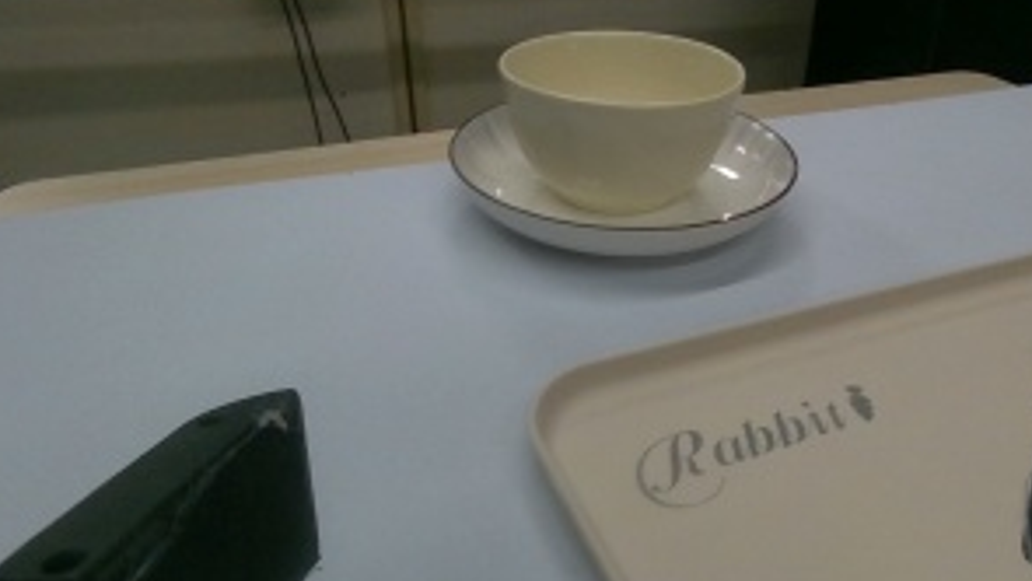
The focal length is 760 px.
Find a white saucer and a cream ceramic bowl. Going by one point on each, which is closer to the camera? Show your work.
White saucer: pixel (743, 187), depth: about 41.1 cm
Cream ceramic bowl: pixel (592, 134), depth: about 34.0 cm
Depths: 34.0 < 41.1
Answer: cream ceramic bowl
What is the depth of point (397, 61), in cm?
143.6
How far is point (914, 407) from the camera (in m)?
0.289
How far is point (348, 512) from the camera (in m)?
0.243
